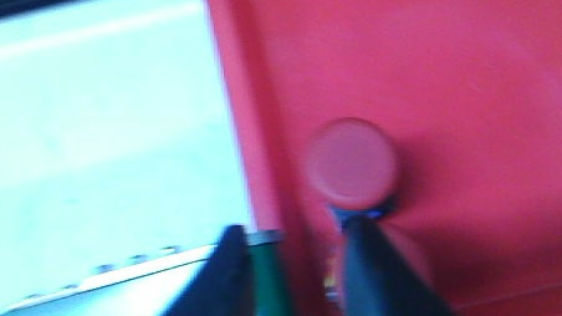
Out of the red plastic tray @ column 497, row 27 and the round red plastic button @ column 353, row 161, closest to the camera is the round red plastic button.
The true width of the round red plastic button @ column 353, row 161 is 4 cm.
